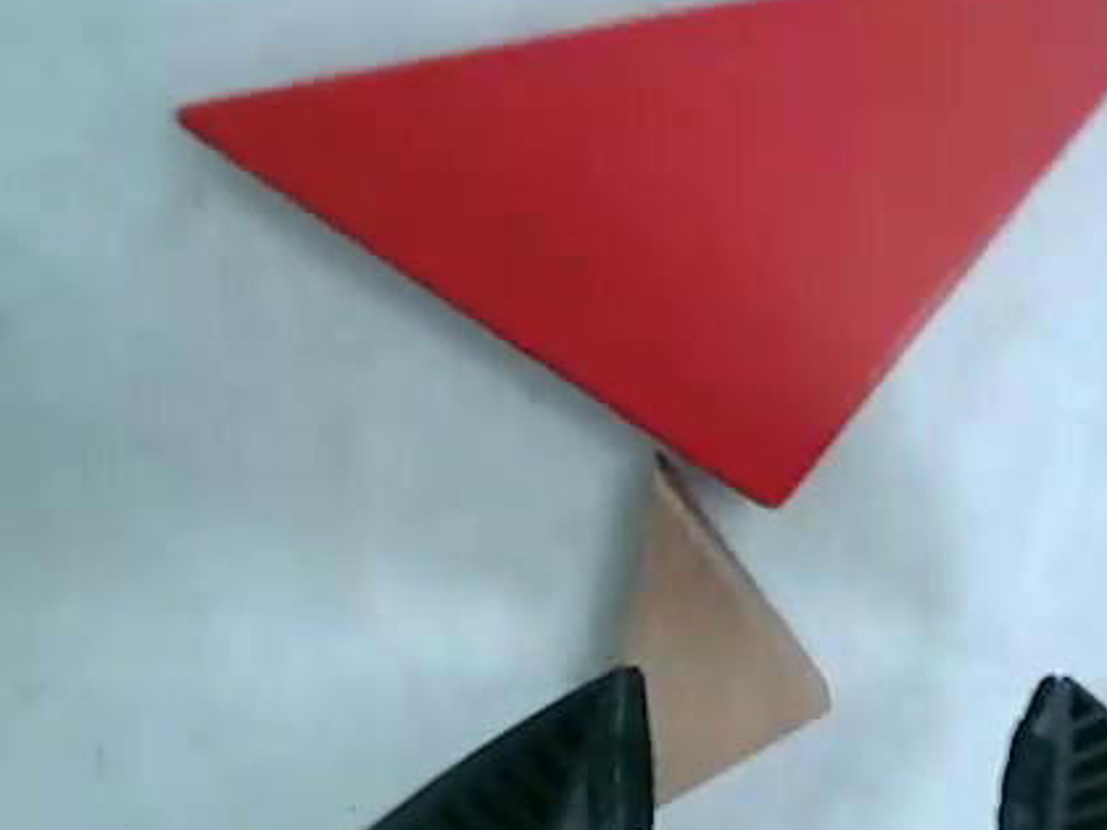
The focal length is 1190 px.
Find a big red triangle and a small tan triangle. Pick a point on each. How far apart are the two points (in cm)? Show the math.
Big red triangle: pixel (715, 212), depth ≈ 11.7 cm
Small tan triangle: pixel (710, 660), depth ≈ 13.5 cm
Difference in the image plane ≈ 4.6 cm
Depth difference = 13.5 - 11.7 = 1.8 cm
Total distance = sqrt(difference in the image plane^2 + depth difference^2) = sqrt(4.6^2 + 1.8^2) = 4.9 cm
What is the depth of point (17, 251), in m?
0.13
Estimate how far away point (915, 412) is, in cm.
13.1
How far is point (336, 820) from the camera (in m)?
0.15
